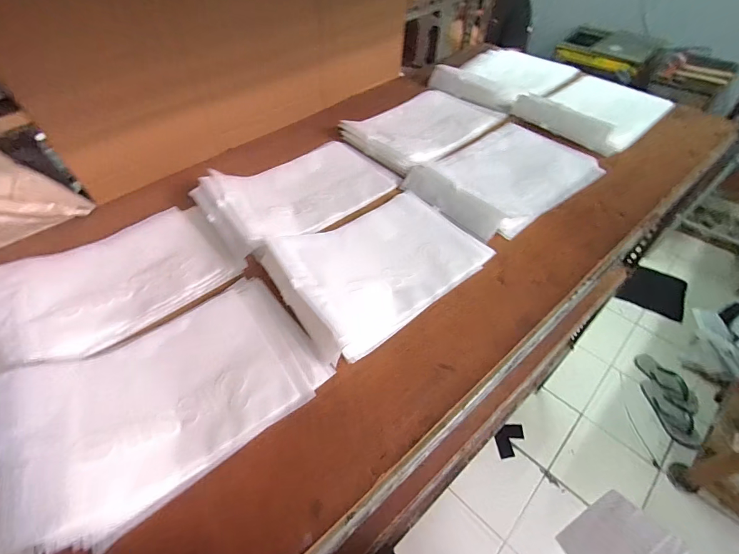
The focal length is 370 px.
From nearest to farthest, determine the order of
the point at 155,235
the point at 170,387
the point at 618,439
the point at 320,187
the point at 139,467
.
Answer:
the point at 139,467, the point at 170,387, the point at 155,235, the point at 320,187, the point at 618,439

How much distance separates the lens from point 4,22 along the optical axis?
0.447m

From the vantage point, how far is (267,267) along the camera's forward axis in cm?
45.9

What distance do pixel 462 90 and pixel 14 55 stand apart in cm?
71.9

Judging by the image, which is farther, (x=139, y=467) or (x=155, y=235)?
(x=155, y=235)

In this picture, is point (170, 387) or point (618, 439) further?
point (618, 439)

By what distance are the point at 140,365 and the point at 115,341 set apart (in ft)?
0.176

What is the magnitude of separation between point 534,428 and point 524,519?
13.08 inches

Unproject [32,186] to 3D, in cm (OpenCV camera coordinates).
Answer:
(-47.7, -12.8, 52.6)

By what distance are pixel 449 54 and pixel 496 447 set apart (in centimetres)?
141.8

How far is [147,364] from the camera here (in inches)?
16.09

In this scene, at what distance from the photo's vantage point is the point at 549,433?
5.006 feet

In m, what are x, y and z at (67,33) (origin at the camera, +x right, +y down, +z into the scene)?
(-0.397, -0.319, 0.488)

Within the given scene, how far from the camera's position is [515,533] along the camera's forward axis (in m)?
1.339

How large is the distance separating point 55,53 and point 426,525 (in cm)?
156.9

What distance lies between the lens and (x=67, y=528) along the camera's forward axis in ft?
0.955

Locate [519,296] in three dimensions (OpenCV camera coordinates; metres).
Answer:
(0.188, 0.025, 0.466)

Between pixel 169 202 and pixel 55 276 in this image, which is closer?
pixel 55 276

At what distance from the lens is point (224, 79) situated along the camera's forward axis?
616mm

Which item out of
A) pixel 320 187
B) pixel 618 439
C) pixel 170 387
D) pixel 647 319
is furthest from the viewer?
pixel 647 319

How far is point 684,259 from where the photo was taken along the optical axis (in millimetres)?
1913

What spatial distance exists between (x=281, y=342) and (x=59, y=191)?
0.440 meters

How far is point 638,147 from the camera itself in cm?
64.4
